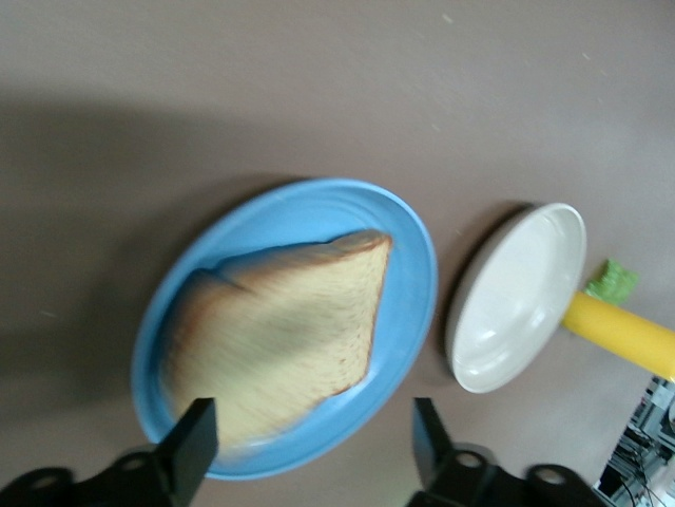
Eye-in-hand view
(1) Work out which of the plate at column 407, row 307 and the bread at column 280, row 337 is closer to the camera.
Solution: The bread
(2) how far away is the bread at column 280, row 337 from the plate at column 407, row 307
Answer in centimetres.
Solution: 11.4 centimetres
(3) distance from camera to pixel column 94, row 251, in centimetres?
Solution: 18.2 centimetres
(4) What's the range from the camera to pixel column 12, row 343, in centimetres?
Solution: 17.6 centimetres
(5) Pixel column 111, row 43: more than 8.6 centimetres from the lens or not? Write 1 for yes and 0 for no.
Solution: 1
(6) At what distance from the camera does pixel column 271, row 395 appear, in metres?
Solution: 0.233 metres
